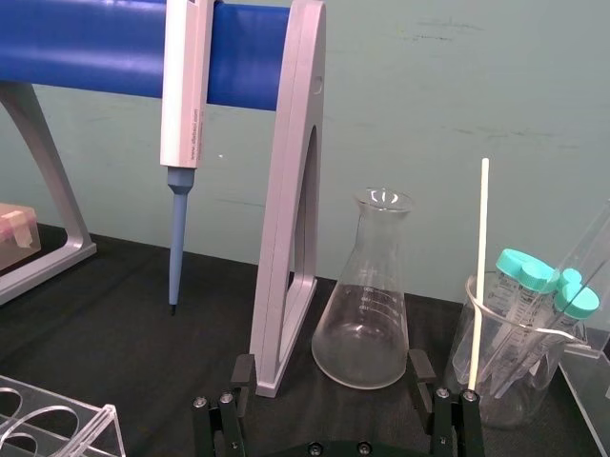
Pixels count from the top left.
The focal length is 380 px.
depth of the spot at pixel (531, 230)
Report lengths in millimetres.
616 millimetres

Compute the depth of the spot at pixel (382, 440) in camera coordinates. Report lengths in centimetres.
26 centimetres

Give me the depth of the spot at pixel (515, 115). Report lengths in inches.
22 inches

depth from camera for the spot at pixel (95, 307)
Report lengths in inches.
15 inches

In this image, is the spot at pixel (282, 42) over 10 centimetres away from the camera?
yes

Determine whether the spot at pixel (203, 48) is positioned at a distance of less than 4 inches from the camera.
no

